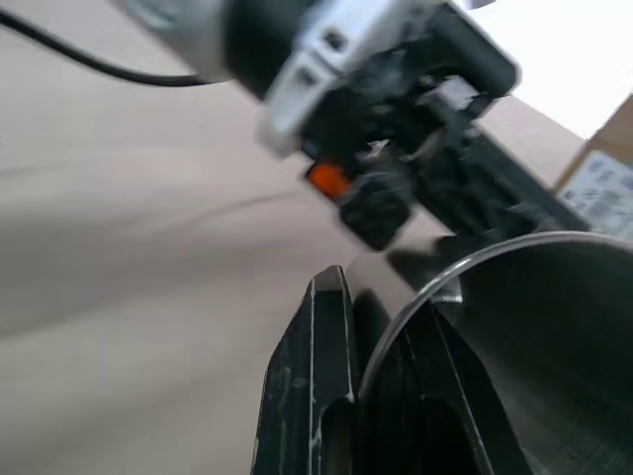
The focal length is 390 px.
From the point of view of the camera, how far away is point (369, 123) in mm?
118

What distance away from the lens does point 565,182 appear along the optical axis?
0.973 feet

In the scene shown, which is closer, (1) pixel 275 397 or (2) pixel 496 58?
(1) pixel 275 397

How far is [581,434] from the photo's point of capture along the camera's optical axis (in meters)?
0.095

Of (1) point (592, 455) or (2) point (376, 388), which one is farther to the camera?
(1) point (592, 455)

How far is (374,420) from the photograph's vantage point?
0.063 metres

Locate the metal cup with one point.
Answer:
[534, 346]

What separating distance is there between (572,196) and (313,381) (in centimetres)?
31.4

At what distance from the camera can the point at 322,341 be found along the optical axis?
0.213ft

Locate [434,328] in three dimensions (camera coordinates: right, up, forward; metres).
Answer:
(0.021, -0.016, 0.068)

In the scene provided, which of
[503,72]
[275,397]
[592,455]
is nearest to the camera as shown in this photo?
[275,397]

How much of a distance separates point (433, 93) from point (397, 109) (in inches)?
0.49

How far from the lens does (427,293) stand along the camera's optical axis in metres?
0.065

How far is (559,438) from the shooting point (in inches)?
3.82

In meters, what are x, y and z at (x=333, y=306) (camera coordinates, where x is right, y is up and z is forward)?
(0.004, -0.013, 0.072)

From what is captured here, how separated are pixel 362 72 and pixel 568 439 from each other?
0.111 m

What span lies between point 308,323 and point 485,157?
83 millimetres

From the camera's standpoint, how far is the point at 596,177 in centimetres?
27.9
